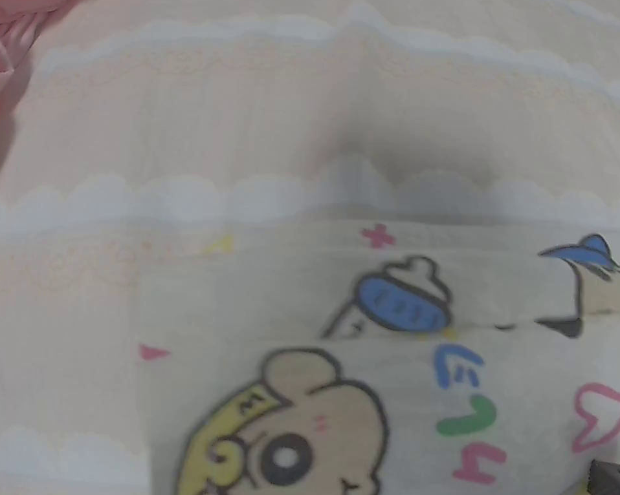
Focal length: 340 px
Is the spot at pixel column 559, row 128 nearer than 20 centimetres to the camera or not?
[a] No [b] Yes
[b]
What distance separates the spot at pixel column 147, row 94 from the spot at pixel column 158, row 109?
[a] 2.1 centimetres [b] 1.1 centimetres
[b]
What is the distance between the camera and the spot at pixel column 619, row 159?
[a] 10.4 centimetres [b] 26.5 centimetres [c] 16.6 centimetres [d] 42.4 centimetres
[a]
